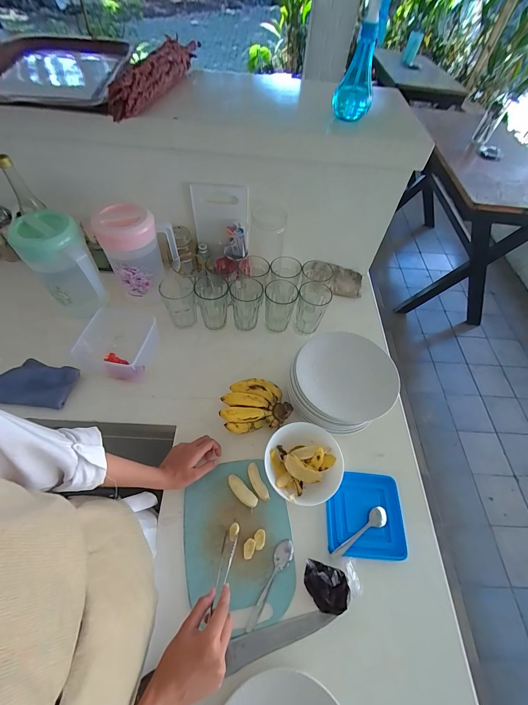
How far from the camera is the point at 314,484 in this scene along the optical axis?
54.1 cm

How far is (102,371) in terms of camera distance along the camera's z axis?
639 mm

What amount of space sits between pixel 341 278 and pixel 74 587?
87.2 centimetres

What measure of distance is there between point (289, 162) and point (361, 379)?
529mm

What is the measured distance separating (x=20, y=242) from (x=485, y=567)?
1766mm

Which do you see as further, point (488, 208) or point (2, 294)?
point (488, 208)

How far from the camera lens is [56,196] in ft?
2.365

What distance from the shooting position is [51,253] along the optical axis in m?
0.567

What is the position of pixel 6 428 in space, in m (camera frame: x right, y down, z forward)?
(-0.225, 0.066, 0.253)

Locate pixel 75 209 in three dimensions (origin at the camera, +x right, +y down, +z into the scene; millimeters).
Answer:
(-493, -372, 756)

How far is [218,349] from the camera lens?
28.14 inches

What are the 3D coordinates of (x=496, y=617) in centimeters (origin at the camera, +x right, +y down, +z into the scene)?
(81.8, 93.5, 102.1)

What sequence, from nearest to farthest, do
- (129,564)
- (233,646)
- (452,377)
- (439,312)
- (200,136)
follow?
(129,564) < (233,646) < (200,136) < (452,377) < (439,312)

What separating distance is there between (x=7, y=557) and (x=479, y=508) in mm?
1613

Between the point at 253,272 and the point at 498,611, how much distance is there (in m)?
1.444

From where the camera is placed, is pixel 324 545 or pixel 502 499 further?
pixel 502 499

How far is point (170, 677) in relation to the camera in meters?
0.333

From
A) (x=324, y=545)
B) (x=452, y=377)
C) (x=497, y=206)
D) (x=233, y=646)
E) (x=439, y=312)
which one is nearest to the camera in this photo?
(x=233, y=646)

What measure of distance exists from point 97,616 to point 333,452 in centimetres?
40.9

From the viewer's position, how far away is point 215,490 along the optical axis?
0.535 metres

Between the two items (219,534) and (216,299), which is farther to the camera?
(216,299)

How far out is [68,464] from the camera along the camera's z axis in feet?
1.077

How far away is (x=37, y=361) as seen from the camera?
2.144ft
